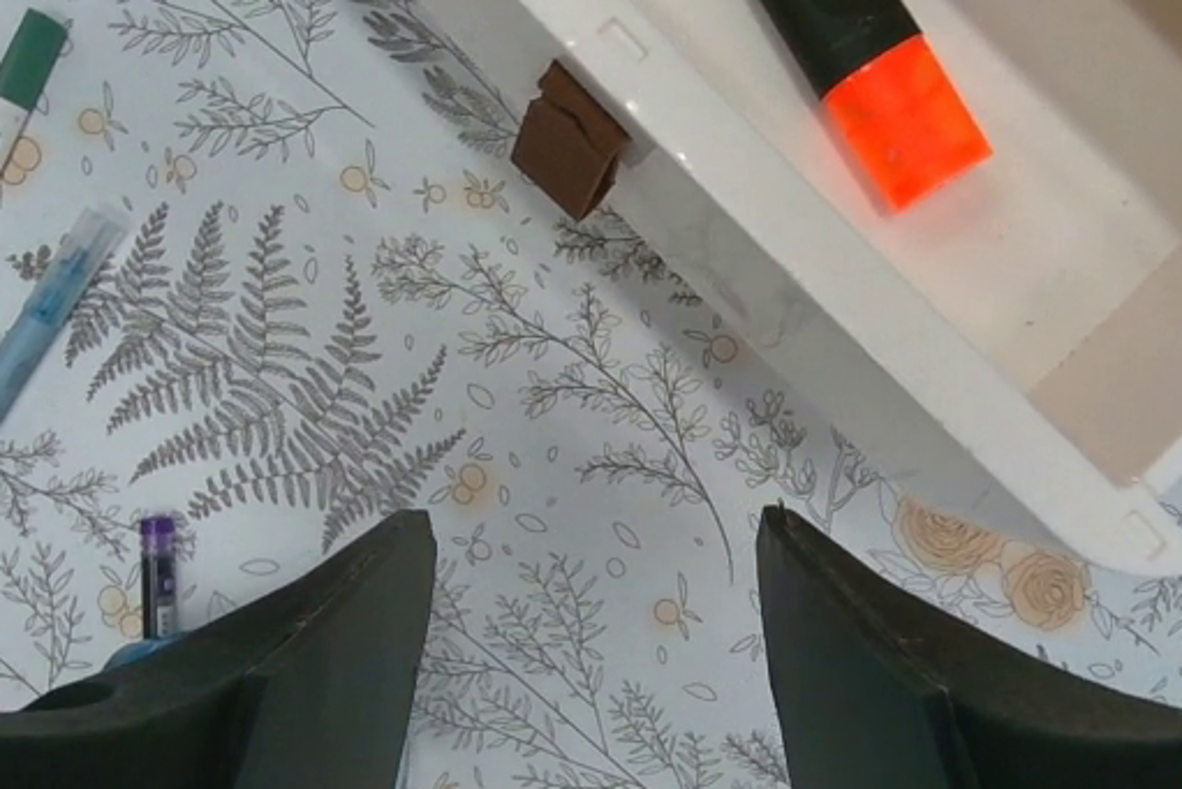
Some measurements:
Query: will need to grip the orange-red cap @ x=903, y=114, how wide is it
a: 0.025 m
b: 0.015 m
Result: a
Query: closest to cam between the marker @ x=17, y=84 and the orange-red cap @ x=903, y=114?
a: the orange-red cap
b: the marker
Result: a
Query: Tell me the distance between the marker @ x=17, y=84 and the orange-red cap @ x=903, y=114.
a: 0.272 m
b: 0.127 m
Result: a
